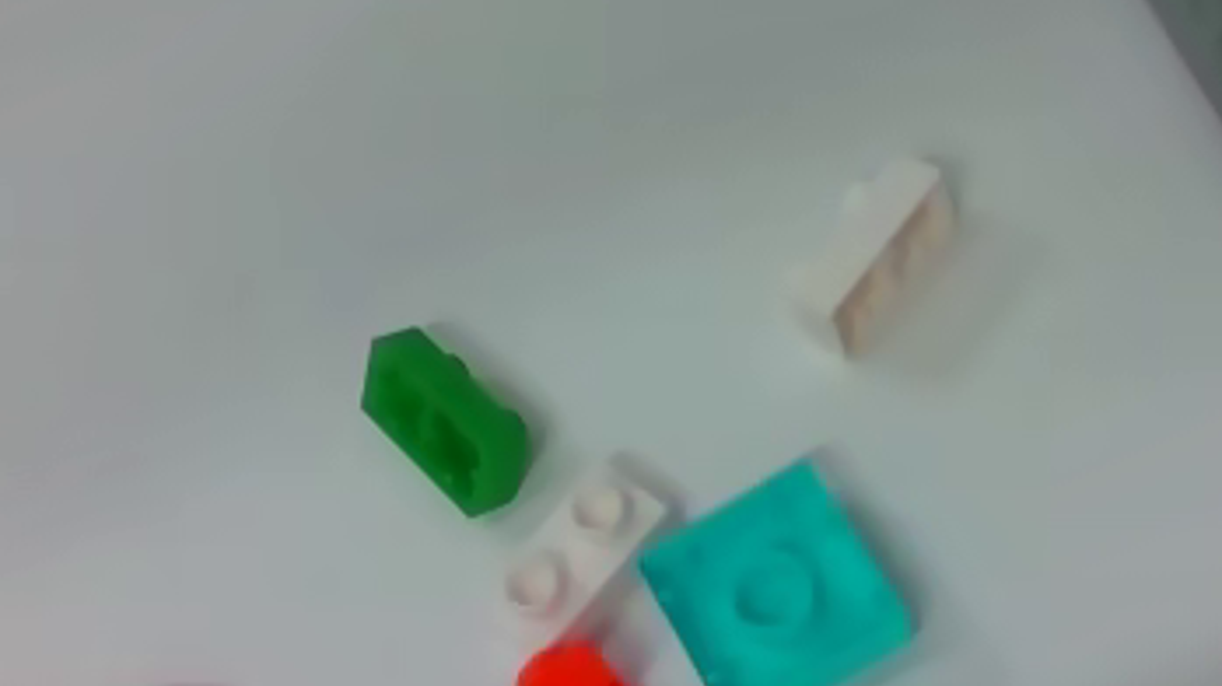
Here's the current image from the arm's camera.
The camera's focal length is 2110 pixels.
If fog creeps into the image from the top edge, which of the small green plastic block at (428, 404) or the teal square block at (779, 603) is swallowed first?
The small green plastic block
If a scanner read this picture from top to bottom, which of the teal square block at (779, 603) or the small green plastic block at (428, 404) would get scanned first?
The small green plastic block
Sweeping the gripper from the image's left edge toward its right edge, which object does it meet first, the small green plastic block at (428, 404) or the teal square block at (779, 603)?
The small green plastic block
A point further along the ray from the white block at (894, 229) past the small green plastic block at (428, 404) lies on which side of the small green plastic block at (428, 404), left or right?
Left
If the white block at (894, 229) gets towed away from the middle of the image, which side goes last, right or left?
Left
